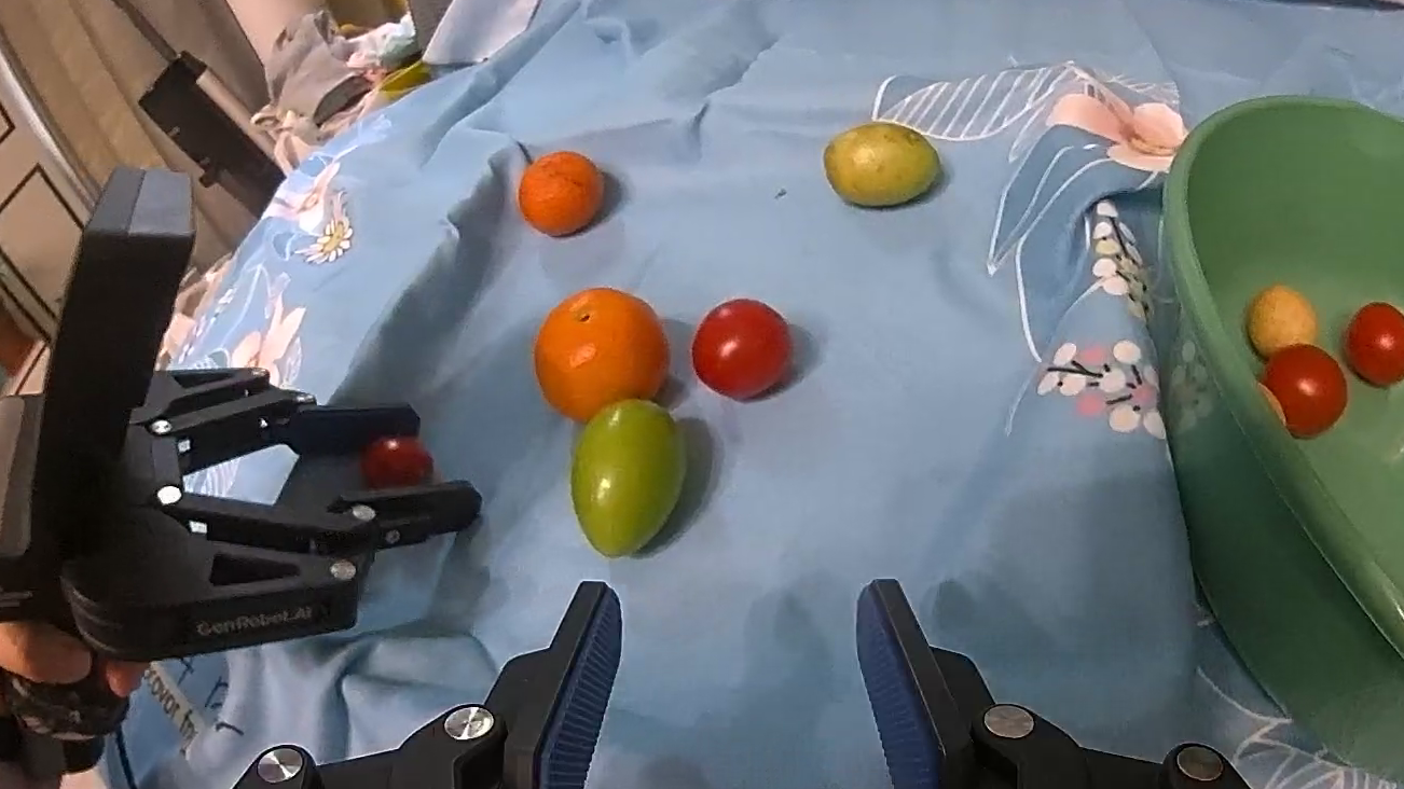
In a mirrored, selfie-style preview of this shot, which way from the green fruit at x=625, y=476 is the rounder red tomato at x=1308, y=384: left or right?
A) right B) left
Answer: B
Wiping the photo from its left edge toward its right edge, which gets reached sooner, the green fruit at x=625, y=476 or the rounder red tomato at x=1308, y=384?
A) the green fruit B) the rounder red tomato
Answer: A
